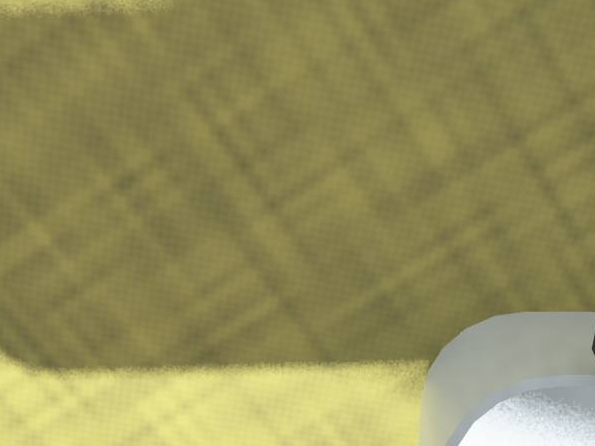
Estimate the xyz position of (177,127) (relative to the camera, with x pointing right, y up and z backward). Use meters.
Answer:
(-0.022, 0.017, -0.145)

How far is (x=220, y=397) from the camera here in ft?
0.54

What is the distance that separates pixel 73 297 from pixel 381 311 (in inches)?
2.35

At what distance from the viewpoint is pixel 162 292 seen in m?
0.16

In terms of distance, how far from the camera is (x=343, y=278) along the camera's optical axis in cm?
15.4

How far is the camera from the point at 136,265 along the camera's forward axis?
0.505 ft

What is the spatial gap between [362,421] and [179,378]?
1.51 inches

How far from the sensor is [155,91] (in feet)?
0.47

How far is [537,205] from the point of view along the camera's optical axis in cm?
14.8

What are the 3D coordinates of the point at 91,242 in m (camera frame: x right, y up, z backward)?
(-0.039, -0.004, -0.152)

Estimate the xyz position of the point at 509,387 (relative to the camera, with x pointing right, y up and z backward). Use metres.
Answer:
(0.036, -0.028, -0.134)

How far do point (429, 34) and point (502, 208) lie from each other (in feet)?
0.12

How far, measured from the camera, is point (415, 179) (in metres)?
0.15

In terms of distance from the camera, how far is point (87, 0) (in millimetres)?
138

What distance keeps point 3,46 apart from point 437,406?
0.330 ft

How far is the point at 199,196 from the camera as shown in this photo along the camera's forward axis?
149 millimetres
